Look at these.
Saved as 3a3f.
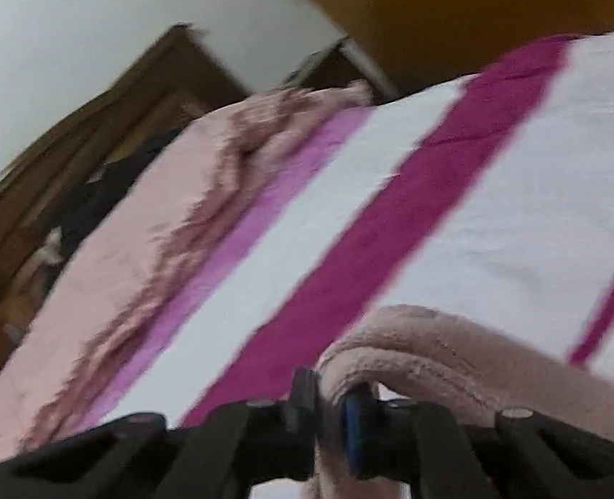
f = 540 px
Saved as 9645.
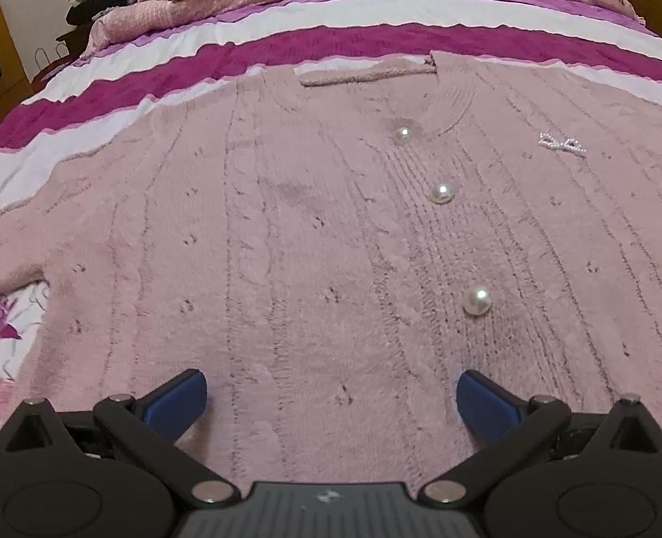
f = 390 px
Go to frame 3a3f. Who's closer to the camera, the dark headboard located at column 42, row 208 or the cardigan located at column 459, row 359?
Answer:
The cardigan
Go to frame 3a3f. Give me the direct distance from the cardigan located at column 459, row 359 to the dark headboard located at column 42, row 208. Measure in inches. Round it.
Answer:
Roughly 79 inches
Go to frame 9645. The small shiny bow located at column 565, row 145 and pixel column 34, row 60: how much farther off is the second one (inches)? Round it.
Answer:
Roughly 57 inches
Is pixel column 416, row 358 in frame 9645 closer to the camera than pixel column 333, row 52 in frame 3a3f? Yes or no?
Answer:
Yes
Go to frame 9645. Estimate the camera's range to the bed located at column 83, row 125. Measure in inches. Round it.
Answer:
Roughly 16 inches
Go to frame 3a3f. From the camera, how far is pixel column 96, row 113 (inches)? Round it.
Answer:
Roughly 73 inches
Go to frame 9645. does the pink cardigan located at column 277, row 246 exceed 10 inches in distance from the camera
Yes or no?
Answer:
No
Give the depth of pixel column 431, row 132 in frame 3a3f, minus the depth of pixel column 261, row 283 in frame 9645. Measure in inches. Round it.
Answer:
17 inches
